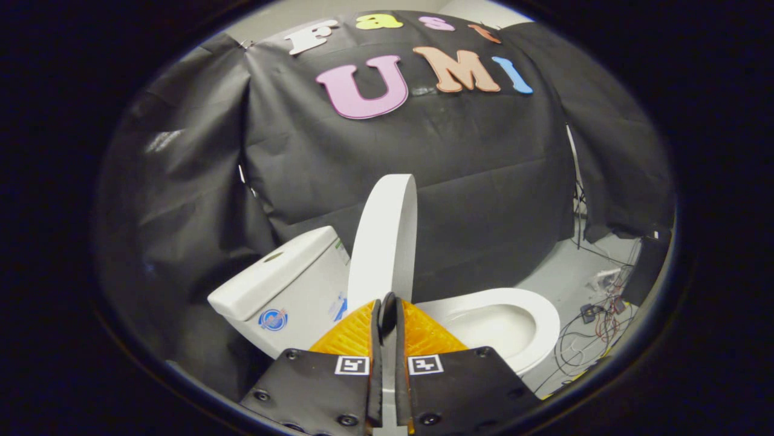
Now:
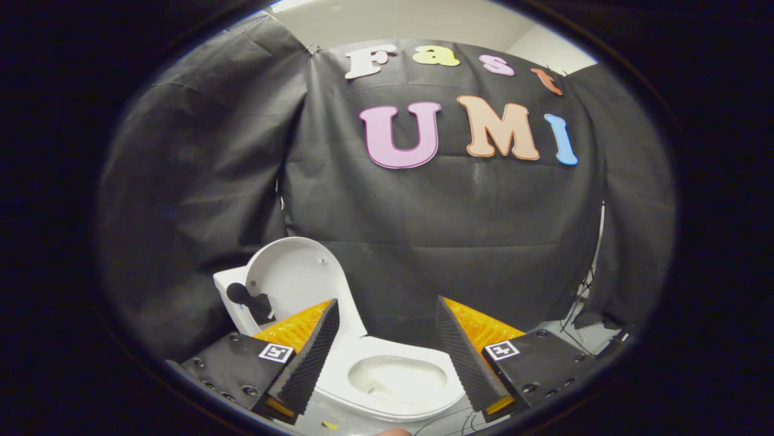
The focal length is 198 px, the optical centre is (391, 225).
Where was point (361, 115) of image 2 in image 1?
[318, 78]
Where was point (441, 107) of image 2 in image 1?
[400, 58]
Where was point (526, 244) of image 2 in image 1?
[517, 165]
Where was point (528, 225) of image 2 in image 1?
[513, 148]
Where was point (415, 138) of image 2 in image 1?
[382, 86]
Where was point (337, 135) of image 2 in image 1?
[294, 104]
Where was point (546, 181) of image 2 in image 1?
[513, 107]
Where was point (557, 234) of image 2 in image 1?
[539, 153]
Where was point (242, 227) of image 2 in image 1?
[218, 230]
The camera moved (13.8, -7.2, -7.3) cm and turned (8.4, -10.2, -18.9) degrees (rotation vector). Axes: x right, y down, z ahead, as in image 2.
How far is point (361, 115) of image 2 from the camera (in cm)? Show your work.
In image 1: (318, 78)
Lens distortion: too large to triangulate
Estimated depth ≈ 66.9 cm
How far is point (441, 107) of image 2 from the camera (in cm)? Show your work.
In image 1: (400, 58)
Lens distortion: too large to triangulate
Estimated depth ≈ 60.1 cm
